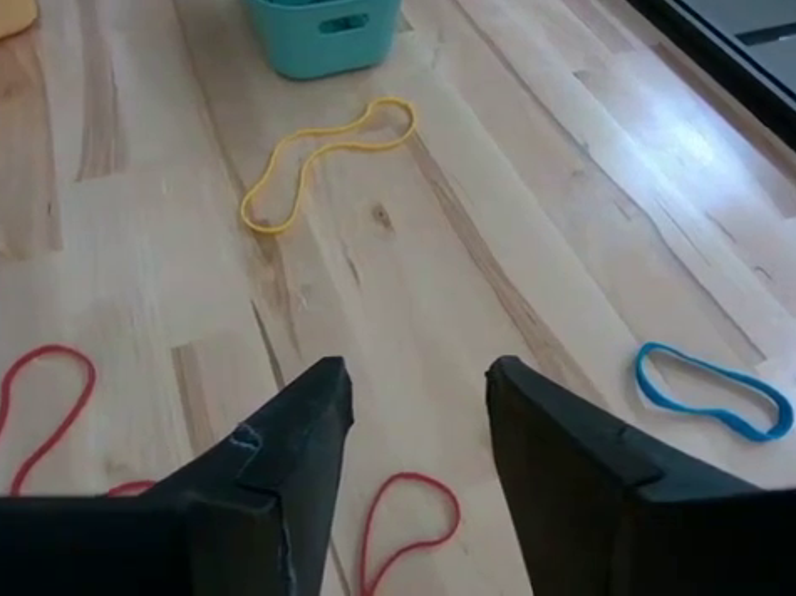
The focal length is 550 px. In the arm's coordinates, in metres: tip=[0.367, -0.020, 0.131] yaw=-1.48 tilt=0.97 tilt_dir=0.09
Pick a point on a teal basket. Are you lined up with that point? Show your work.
Teal basket: pixel (327, 32)
Where the gripper would land if lowered straight down: (400, 530)
Error right in the image: about -0.040 m
Error up in the image: about 0.287 m
Image right, in the arm's axes = (cos(yaw), sin(yaw)) = (cos(-1.48), sin(-1.48)) = (0.091, -0.996)
Image up, in the arm's axes = (-sin(yaw), cos(yaw)) = (0.996, 0.091)
Move = error right * image right + error up * image up = -0.040 * (0.091, -0.996) + 0.287 * (0.996, 0.091) = (0.282, 0.066) m
Target = tip + move = (0.367, -0.020) + (0.282, 0.066) = (0.649, 0.046) m
Distance to move = sqrt(0.282^2 + 0.066^2) = 0.290 m
Lined up (within 0.02 m)? 0.290 >= 0.02, so no
